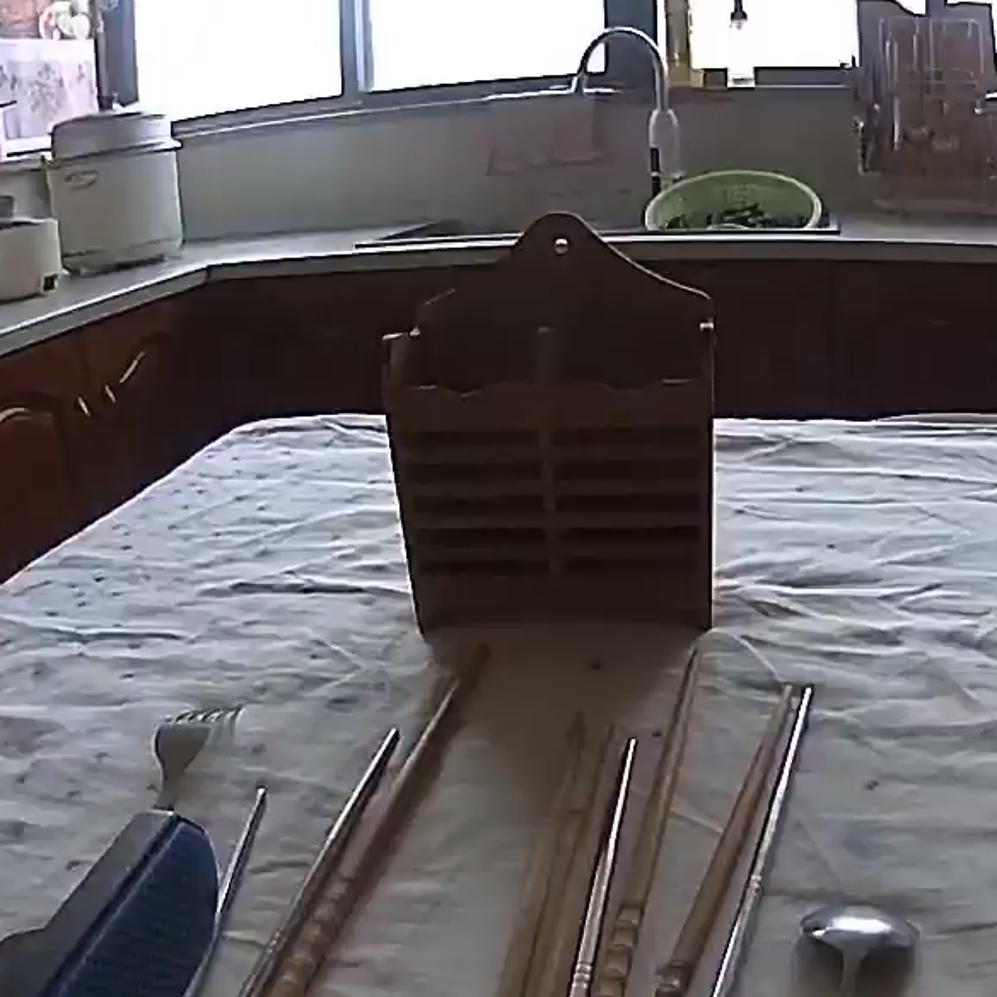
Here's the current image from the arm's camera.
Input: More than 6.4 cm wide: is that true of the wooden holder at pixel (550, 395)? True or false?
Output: True
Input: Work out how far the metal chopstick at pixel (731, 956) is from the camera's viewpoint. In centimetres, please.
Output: About 28.4 cm
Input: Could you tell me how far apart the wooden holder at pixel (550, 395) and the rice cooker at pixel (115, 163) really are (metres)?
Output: About 1.674 m
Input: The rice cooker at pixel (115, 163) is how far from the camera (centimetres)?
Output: About 169.2 cm
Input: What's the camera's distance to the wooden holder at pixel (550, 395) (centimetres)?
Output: About 45.4 cm
